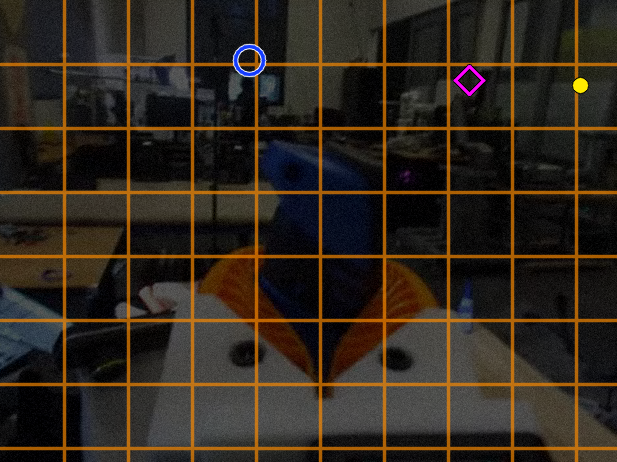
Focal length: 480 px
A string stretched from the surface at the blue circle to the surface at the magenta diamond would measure 264 centimetres.
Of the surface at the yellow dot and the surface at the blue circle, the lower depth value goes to the surface at the yellow dot.
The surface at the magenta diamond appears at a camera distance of 548 centimetres.
